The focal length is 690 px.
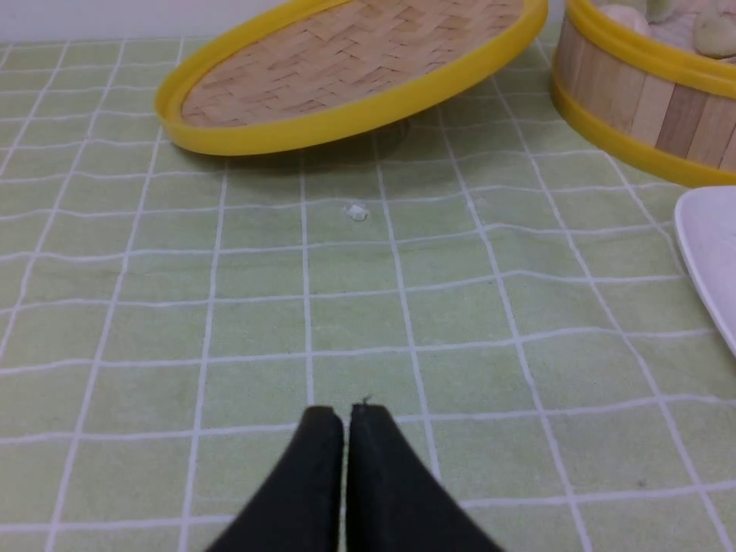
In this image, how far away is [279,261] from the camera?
0.365m

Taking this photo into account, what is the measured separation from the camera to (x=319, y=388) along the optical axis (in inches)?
11.82

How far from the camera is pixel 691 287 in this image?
352 millimetres

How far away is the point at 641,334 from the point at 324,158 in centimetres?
21.8

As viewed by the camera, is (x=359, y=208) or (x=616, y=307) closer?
(x=616, y=307)

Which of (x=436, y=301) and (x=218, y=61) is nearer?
(x=436, y=301)

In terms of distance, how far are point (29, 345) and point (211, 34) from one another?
389 millimetres

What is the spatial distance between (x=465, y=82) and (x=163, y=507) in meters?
0.253

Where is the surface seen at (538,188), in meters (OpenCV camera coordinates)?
(0.100, -0.052, 0.415)

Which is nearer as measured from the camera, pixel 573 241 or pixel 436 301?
pixel 436 301

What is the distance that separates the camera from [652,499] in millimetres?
263

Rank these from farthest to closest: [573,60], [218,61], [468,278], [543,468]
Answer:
[218,61] > [573,60] > [468,278] > [543,468]

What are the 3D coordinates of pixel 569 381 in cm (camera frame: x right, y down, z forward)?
(8.7, 4.6, 30.5)

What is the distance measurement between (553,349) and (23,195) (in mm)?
321

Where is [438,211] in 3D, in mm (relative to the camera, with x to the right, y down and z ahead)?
(40, -37, 398)

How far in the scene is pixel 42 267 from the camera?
0.362 meters

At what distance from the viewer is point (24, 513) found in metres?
0.254

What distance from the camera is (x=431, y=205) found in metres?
0.403

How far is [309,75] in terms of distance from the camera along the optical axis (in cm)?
50.5

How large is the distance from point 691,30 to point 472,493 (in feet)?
1.254

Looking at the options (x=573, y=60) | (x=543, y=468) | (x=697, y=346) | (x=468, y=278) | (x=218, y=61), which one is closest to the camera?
(x=543, y=468)

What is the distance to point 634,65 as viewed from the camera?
407mm

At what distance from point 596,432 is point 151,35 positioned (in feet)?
1.692
